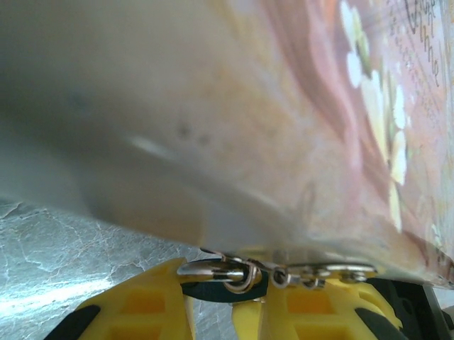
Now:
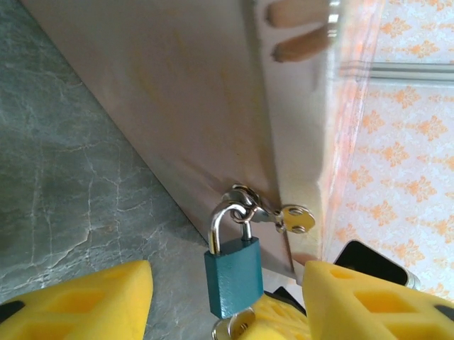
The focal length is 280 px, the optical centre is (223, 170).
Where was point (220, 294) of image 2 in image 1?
moved
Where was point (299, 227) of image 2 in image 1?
moved
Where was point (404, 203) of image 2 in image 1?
out of view
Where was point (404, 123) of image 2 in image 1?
out of view
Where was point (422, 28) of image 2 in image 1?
out of view
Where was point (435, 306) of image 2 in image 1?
on the gripper
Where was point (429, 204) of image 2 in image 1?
out of view
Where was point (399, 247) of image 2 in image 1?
out of view
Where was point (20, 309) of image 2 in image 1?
on the gripper
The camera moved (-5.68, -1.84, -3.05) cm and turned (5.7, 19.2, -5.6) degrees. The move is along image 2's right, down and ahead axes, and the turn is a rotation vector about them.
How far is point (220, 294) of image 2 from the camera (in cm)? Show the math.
Match in image 1: it moved, so can't triangulate
Depth by eye ≈ 9.9 cm
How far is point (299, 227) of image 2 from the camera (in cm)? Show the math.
Match in image 1: it moved, so can't triangulate
Depth by eye ≈ 10.5 cm
